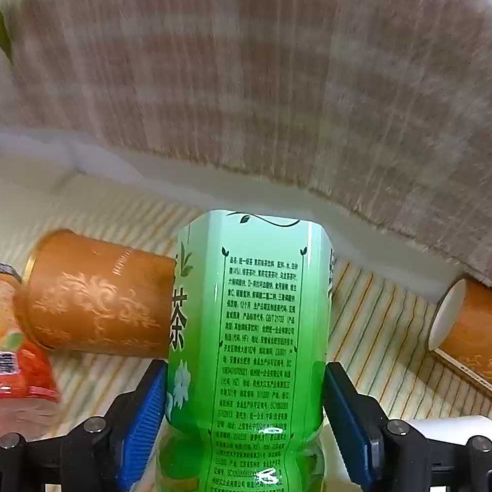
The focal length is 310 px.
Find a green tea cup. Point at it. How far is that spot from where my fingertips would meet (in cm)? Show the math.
Where the fingertips would meet: pixel (244, 368), depth ≈ 12.9 cm
Green tea cup: pixel (248, 363), depth ≈ 8.6 cm
Forward = object depth - fingertip depth = 8.6 - 12.9 = -4.3 cm
Right of the fingertips ≈ 0.1 cm
Down from the fingertips ≈ -1.4 cm
Distance = √(forward² + right² + down²) = √((-4.3)² + 0.1² + (-1.4)²) = 4.5 cm
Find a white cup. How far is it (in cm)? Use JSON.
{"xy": [466, 427], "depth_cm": 10.7}
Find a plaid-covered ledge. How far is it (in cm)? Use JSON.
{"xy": [290, 88], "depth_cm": 10.6}
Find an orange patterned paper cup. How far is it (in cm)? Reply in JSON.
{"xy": [95, 307], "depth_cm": 13.5}
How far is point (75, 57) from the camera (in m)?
0.121
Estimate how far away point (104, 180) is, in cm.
24.2
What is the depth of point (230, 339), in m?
0.087
